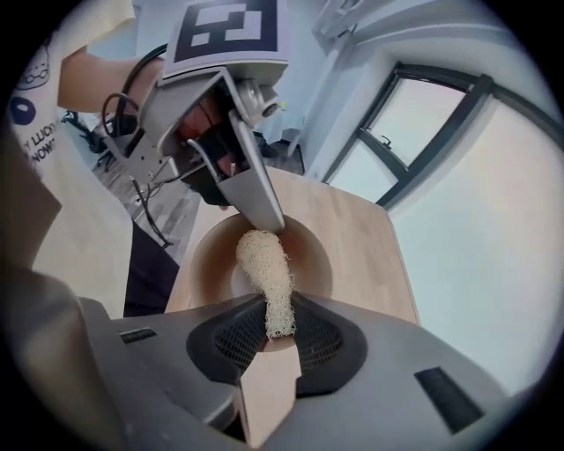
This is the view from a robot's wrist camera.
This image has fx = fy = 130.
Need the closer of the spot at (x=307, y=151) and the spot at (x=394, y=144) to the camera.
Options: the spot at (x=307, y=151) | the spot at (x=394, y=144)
the spot at (x=394, y=144)
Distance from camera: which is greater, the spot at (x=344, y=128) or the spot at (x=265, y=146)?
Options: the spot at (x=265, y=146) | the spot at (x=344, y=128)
the spot at (x=265, y=146)
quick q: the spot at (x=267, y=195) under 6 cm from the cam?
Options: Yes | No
No
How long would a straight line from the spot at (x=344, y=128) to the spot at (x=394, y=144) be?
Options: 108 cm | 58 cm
58 cm
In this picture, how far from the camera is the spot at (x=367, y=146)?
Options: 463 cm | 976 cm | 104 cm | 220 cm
104 cm
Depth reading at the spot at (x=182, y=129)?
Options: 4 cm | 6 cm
6 cm
